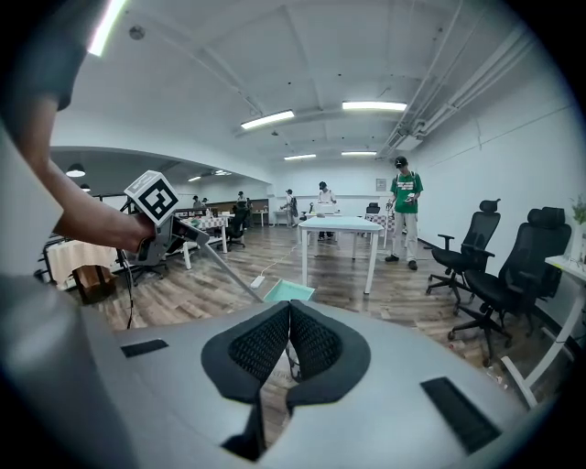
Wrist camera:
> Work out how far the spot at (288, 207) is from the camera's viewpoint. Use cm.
599
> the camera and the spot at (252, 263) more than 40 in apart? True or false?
true
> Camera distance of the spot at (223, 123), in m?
3.14
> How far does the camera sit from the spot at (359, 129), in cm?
350
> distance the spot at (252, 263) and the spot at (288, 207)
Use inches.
161
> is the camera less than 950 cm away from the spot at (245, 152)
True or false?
true
